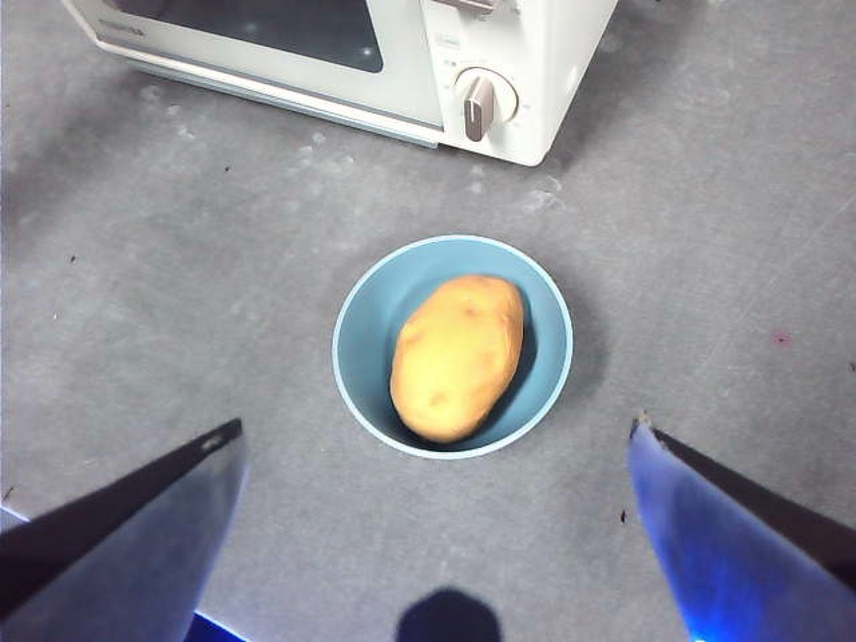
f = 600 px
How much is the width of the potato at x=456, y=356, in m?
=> Roughly 0.065 metres.
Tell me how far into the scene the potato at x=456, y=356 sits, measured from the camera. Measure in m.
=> Roughly 0.295 metres.
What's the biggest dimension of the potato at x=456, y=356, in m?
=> Roughly 0.091 metres.
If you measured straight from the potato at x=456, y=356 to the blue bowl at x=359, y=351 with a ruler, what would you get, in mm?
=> Roughly 60 millimetres.
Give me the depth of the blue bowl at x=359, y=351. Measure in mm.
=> Roughly 326 millimetres.
